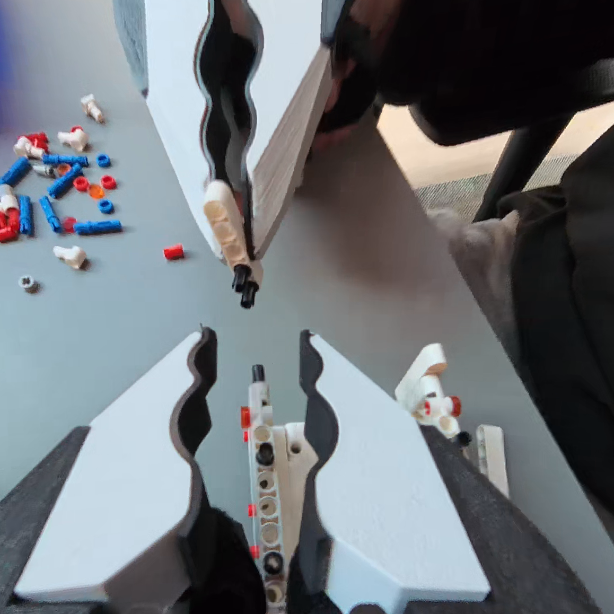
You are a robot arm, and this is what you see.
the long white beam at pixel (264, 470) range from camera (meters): 0.131
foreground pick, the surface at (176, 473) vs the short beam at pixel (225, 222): surface at (176, 473)
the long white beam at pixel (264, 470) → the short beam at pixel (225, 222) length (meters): 0.078
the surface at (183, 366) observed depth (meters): 0.110
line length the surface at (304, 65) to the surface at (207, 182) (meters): 0.045
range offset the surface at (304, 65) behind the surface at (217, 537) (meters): 0.056
